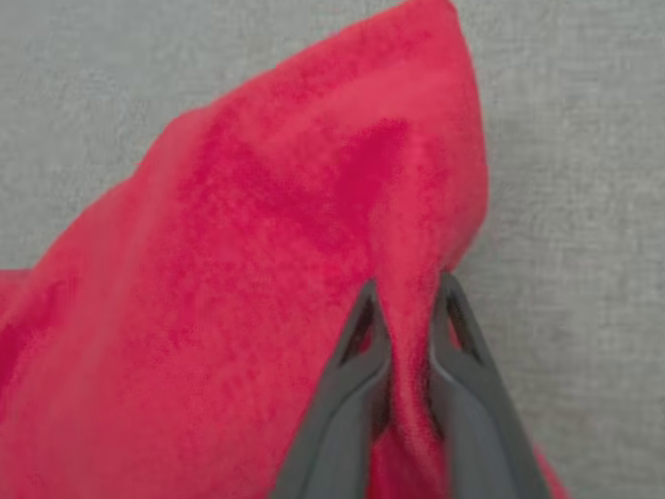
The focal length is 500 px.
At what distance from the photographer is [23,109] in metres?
0.28

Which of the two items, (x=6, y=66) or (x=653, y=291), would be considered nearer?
(x=653, y=291)

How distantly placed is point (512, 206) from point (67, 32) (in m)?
0.28

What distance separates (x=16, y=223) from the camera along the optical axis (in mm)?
241

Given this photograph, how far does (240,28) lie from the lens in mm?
241

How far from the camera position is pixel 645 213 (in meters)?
0.14

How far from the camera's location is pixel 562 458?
122 millimetres

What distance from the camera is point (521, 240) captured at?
14.6 cm

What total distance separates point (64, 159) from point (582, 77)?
22.6cm

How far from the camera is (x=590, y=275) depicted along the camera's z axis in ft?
0.44

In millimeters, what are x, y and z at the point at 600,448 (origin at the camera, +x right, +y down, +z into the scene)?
(69, 52, 119)

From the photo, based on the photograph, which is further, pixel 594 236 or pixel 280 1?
pixel 280 1

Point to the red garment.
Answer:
(244,297)

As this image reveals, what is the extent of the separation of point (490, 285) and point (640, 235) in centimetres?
4.6

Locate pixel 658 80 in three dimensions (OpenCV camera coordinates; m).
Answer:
(0.108, -0.056, 0.150)

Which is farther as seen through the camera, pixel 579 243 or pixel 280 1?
pixel 280 1

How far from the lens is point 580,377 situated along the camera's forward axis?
12.6 centimetres
